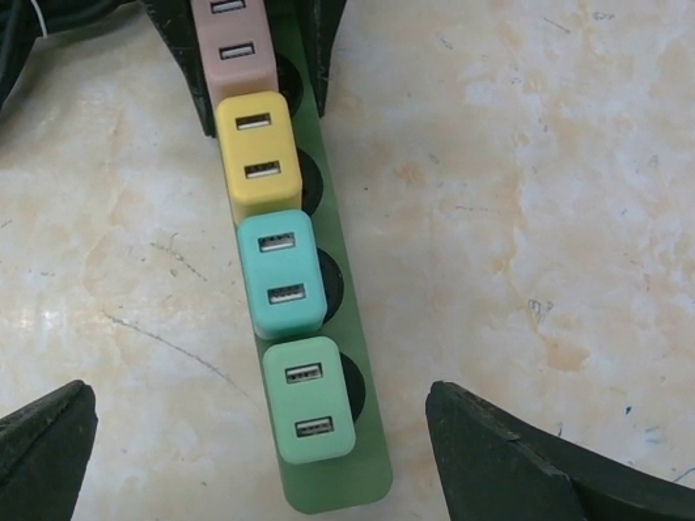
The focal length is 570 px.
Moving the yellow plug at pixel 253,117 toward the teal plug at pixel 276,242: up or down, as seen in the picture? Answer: Down.
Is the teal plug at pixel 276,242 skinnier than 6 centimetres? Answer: Yes.
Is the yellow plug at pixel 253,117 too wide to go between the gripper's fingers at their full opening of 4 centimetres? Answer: No.
